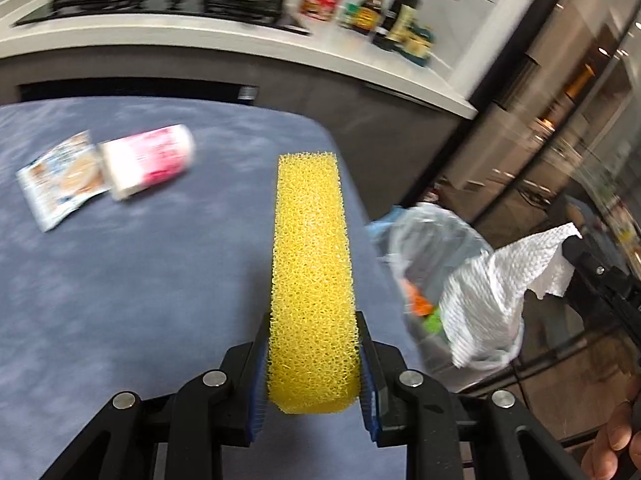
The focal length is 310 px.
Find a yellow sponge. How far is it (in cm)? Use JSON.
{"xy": [312, 368], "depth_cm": 9.8}
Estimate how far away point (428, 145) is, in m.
0.913
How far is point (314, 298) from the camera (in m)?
0.110
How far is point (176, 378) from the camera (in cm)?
19.4
